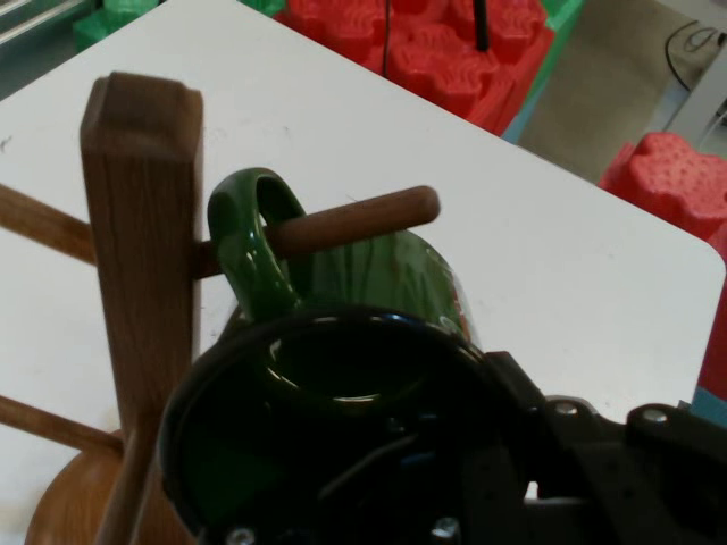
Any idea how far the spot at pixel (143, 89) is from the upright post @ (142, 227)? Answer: Approx. 3.1 cm
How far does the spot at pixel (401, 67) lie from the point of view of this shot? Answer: Approx. 81.9 cm
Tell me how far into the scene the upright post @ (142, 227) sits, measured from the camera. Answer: Approx. 15.8 cm
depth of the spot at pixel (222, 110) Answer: Approx. 63.1 cm
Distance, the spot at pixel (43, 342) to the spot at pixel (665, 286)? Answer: Approx. 49.3 cm
